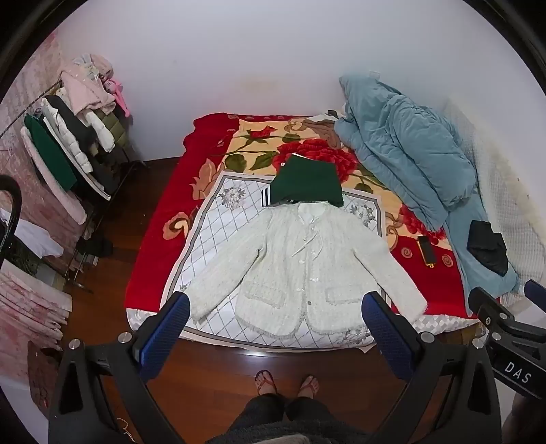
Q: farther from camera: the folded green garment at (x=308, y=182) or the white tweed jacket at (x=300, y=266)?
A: The folded green garment lies farther out.
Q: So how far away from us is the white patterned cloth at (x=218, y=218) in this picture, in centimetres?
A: Depth: 92 centimetres.
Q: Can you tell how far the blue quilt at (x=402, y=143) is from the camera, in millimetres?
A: It's 887 millimetres away.
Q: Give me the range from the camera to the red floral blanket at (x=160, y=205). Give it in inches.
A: Somewhere near 38 inches.
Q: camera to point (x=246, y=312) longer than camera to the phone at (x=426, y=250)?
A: No
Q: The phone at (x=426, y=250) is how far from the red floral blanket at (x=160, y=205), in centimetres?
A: approx 132 centimetres
